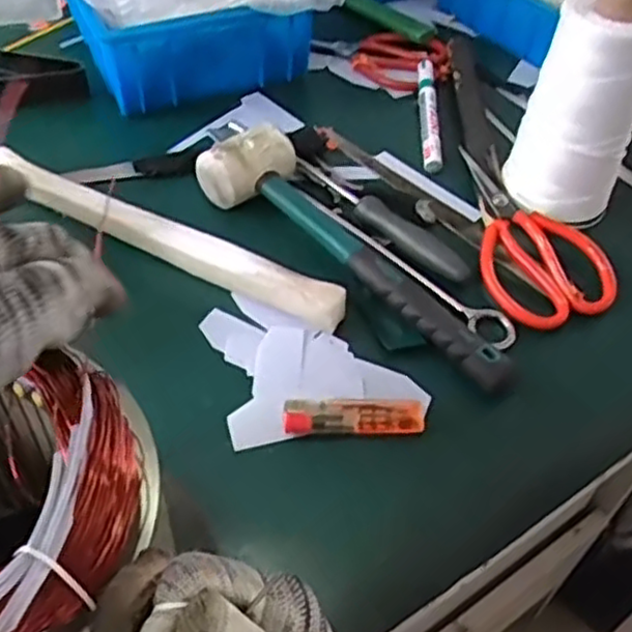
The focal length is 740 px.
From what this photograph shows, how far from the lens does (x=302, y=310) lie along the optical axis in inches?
19.19

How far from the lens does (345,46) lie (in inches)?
29.20

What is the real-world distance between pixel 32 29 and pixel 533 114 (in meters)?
0.488

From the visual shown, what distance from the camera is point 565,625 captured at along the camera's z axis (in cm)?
108.5

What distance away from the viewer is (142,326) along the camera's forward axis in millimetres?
503

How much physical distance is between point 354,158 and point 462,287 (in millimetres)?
167

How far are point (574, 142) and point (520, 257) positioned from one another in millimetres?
94

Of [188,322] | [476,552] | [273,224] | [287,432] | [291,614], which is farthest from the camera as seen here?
[476,552]

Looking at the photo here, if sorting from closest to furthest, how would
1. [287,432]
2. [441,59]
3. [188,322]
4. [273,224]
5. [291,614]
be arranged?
1. [291,614]
2. [287,432]
3. [188,322]
4. [273,224]
5. [441,59]

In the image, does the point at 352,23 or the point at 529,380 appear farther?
the point at 352,23

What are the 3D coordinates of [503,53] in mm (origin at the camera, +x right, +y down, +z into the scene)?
(182, -255, 713)

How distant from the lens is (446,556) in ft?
2.077

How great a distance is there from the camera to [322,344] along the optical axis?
1.631 feet

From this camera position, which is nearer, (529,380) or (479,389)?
(479,389)

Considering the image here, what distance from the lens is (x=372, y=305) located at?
0.515 meters

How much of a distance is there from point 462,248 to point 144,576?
0.386 meters

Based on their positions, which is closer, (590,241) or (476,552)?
(590,241)

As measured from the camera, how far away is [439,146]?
61.6cm

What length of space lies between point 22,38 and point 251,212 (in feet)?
1.074

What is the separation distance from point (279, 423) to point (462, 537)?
259 millimetres

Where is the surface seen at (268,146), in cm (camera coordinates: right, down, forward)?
(-3.6, -12.9, 56.2)

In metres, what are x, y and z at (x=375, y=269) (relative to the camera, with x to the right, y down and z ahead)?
(0.042, -0.032, 0.514)

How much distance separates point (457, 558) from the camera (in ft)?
2.072
